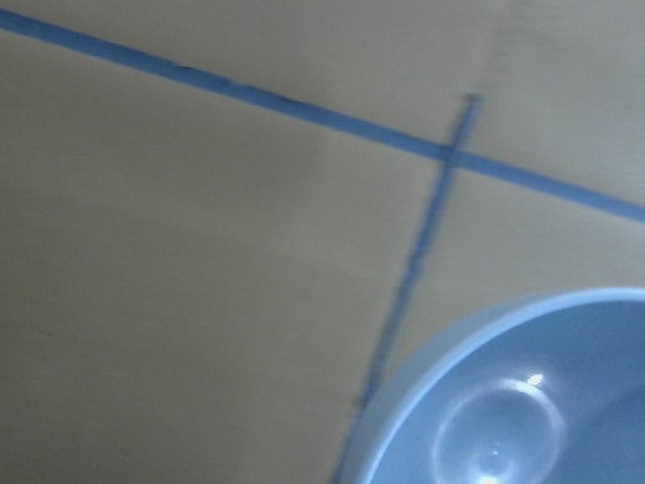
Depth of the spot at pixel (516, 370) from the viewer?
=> 0.207 m
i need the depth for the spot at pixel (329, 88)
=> 0.324 m
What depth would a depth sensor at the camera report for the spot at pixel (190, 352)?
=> 0.333 m
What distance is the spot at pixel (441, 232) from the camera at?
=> 0.350 m
